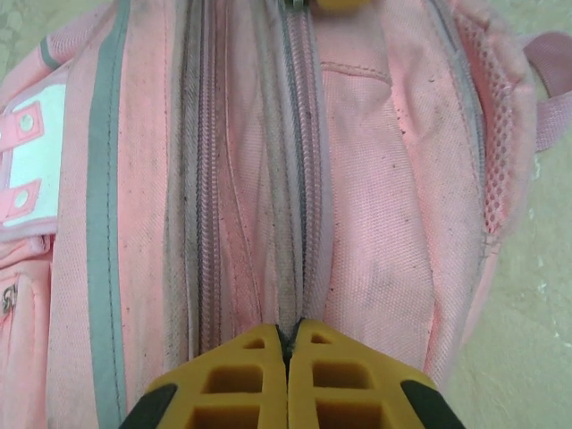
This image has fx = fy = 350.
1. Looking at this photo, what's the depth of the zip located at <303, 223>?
about 12.0 cm
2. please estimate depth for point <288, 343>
about 7.9 cm
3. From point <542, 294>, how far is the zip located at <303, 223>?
about 13.6 cm
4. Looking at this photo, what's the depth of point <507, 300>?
about 17.6 cm
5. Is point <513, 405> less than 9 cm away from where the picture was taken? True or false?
false
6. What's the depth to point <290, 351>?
about 7.5 cm
